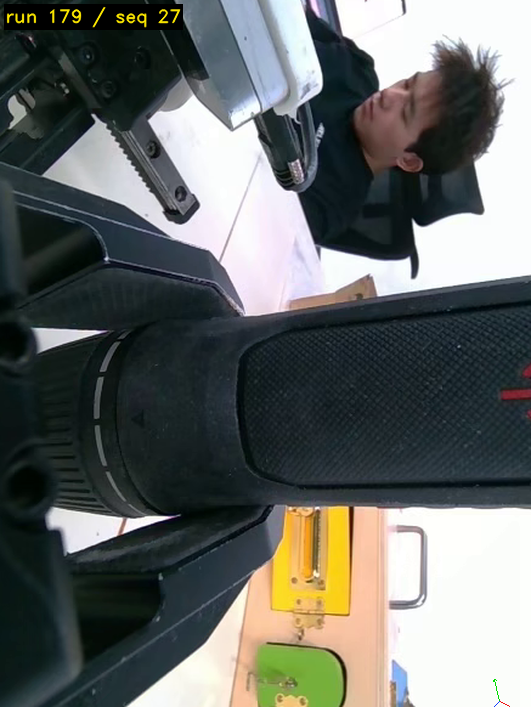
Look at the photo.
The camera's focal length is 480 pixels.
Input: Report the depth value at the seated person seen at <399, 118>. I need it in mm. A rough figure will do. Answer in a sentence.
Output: The distance from the camera to the seated person seen at <399, 118> is 928 mm.
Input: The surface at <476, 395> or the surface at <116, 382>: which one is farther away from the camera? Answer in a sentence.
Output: For the surface at <476, 395> versus the surface at <116, 382>, the deeper object is the surface at <116, 382>.
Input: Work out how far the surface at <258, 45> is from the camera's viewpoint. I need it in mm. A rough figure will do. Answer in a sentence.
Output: The depth of the surface at <258, 45> is 107 mm.
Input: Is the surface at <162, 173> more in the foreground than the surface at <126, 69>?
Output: No.
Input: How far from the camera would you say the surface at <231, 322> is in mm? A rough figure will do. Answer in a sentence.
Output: Along the camera's viewing axis, the surface at <231, 322> is 81 mm out.
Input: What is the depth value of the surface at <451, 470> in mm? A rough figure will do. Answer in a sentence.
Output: From where the picture was taken, the surface at <451, 470> is about 63 mm away.
